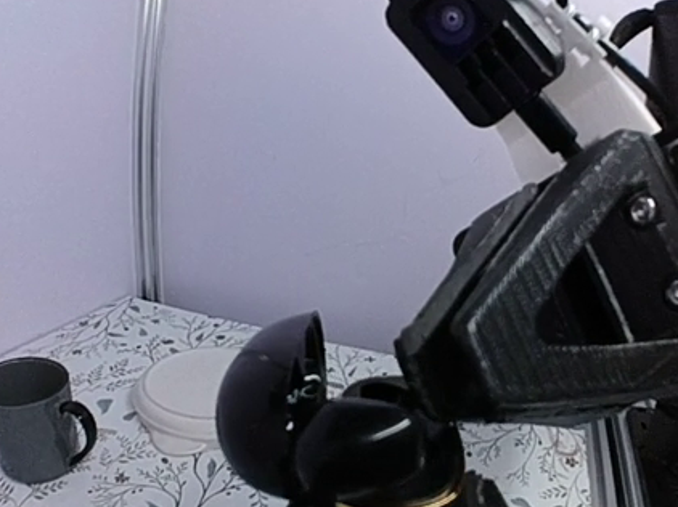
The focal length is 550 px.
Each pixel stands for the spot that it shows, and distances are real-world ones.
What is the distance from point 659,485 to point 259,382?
1.665 ft

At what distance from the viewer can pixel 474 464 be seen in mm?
493

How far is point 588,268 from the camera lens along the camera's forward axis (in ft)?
0.399

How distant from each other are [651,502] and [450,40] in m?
0.458

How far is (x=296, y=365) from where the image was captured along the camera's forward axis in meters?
0.084

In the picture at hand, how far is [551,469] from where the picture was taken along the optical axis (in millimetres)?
479

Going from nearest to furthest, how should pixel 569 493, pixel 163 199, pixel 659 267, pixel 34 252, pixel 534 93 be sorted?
1. pixel 659 267
2. pixel 534 93
3. pixel 569 493
4. pixel 34 252
5. pixel 163 199

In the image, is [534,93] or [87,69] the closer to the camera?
[534,93]

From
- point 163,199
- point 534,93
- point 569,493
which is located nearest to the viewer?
point 534,93

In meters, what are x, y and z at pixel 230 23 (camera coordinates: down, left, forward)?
(-0.337, 0.166, 0.753)

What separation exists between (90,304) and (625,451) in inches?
29.80

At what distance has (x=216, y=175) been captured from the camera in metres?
0.820

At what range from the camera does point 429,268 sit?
73.5 cm

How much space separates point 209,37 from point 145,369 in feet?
1.594

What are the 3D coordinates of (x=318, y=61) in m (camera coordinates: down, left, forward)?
(-0.262, 0.031, 0.720)

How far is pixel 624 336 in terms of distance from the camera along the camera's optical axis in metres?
0.117

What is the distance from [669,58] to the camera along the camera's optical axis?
175 mm

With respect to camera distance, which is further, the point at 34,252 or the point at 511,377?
the point at 34,252

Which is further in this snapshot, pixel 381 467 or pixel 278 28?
pixel 278 28

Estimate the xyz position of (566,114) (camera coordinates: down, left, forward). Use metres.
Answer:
(-0.043, -0.070, 0.155)

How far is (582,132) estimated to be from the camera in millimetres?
153

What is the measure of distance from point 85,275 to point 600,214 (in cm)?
80.4

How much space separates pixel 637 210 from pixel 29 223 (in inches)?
28.83
